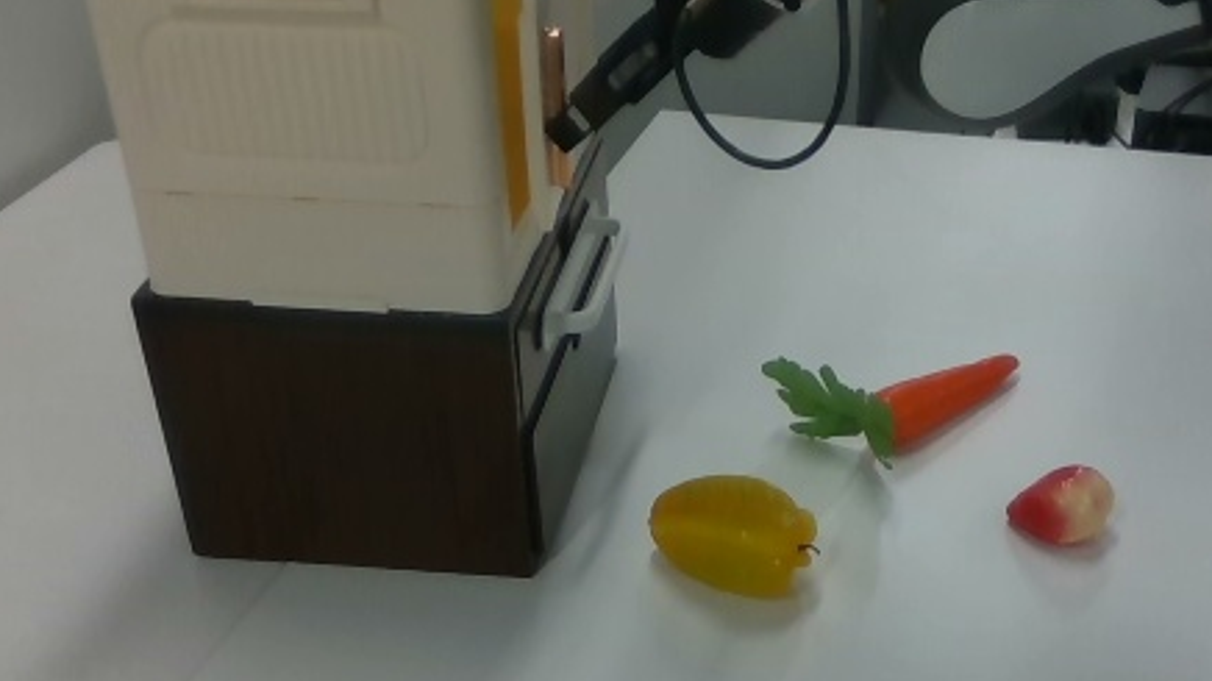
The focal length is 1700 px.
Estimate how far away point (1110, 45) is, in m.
0.84
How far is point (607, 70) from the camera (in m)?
0.97
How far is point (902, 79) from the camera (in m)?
0.88
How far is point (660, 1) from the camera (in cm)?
96.7
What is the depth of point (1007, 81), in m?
0.85
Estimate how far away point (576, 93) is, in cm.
101.3
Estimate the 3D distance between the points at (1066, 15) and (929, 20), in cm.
6.6
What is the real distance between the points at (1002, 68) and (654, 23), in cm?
22.6
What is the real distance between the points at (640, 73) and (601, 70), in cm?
3.2
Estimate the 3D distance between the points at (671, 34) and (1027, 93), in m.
0.22
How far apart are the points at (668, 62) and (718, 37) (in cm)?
4.5
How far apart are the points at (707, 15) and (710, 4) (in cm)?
0.7
